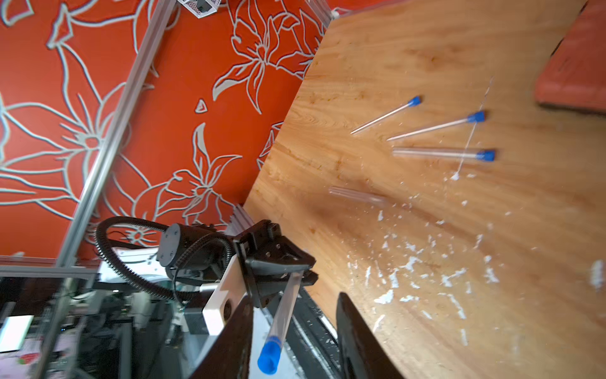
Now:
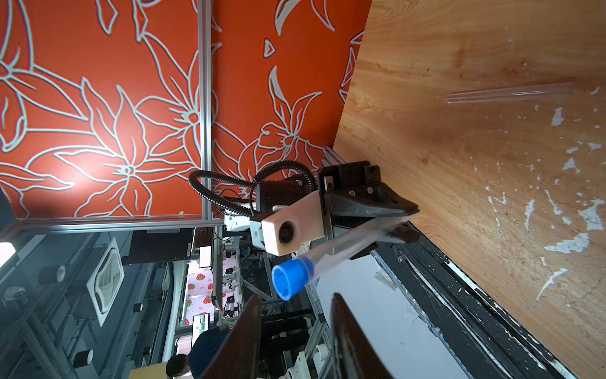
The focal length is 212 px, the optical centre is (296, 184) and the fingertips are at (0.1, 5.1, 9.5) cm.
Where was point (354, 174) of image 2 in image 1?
[263, 235]
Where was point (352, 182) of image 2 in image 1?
[262, 242]
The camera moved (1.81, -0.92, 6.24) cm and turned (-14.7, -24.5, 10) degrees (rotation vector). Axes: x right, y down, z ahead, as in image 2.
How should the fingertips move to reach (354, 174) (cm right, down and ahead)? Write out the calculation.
In image 1: (263, 235)
Lens distortion: small
Corrected for the turn = (263, 235) rotated by (14.7, 24.5, -10) degrees = (360, 177)
Disparity in x = 360 - 354 = 6 px, too small to triangulate
Depth ≈ 22.3 cm
Right of the camera = (x - centre x) · depth / focal length = (354 - 296) · 22.3 / 212 = 6.1 cm
Down from the camera = (y - centre y) · depth / focal length = (174 - 184) · 22.3 / 212 = -1.1 cm
Offset = (right, down, depth) - fingertips = (6.1, -1.1, 22.3) - (0.1, 5.1, 9.5) = (6.0, -6.2, 12.8) cm
If I closed now, would that point be between the fingertips? no
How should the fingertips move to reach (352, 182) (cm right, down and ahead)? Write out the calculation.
In image 1: (262, 242)
Lens distortion: small
Corrected for the turn = (262, 242) rotated by (14.7, 24.5, -10) degrees = (360, 183)
Disparity in x = 360 - 352 = 8 px, too small to triangulate
Depth ≈ 22.1 cm
Right of the camera = (x - centre x) · depth / focal length = (352 - 296) · 22.1 / 212 = 5.8 cm
Down from the camera = (y - centre y) · depth / focal length = (182 - 184) · 22.1 / 212 = -0.2 cm
Offset = (right, down, depth) - fingertips = (5.8, -0.2, 22.1) - (0.1, 5.1, 9.5) = (5.7, -5.3, 12.6) cm
If I closed now, would that point be between the fingertips? no
